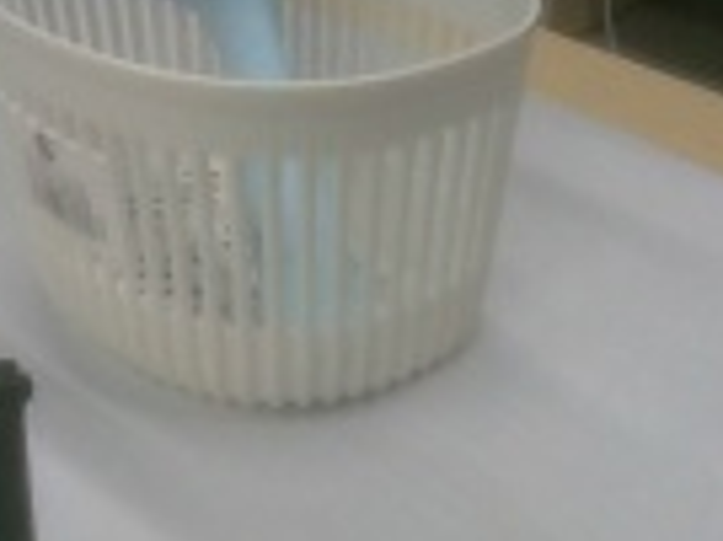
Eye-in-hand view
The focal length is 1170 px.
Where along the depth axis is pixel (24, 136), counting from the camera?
0.292m
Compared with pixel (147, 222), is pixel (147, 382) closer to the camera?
No
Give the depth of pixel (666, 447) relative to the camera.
0.306m
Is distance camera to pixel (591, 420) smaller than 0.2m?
No
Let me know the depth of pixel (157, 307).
0.290m
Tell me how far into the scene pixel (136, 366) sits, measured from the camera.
0.313m
